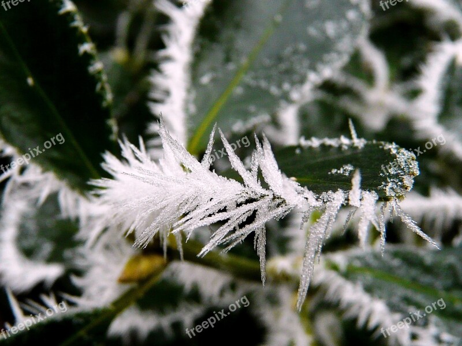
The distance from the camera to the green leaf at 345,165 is 11.4 cm.
